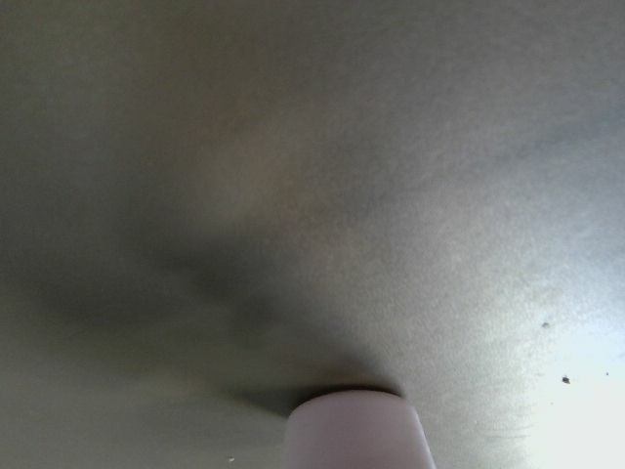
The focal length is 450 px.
- Is point 314,219 nearer to the camera than point 338,60, or the other way round? Format: JSON
- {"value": "point 338,60"}
- Is point 552,362 nearer to the camera than point 473,72, or the other way round? Format: JSON
- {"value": "point 473,72"}
- Is point 361,309 nearer to the camera than point 294,22, or the other way round? Format: JSON
- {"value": "point 294,22"}
- Judging from the image, how far is point 361,309 from point 549,47? I need it in millimeters. Format: JSON
- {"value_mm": 86}
- How far off is point 473,72 from point 338,60? I need it in millimeters. Format: JSON
- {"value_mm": 25}
- I want to know how far point 549,47 is from the camera. I need it in millimeters. Format: JSON
- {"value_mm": 78}
- What is the direct line distance between point 552,362 and point 294,22? I need it in millimeters. Format: JSON
- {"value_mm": 164}
